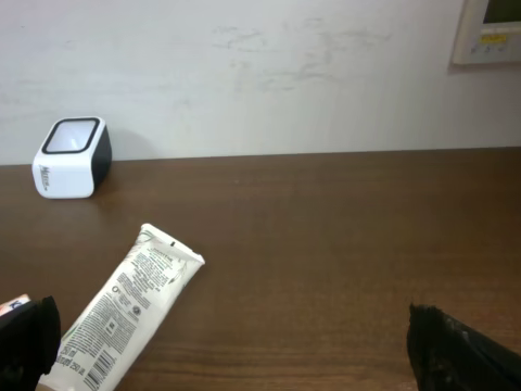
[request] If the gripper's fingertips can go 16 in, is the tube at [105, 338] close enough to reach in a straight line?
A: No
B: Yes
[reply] B
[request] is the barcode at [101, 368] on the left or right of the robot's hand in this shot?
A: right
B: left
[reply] B
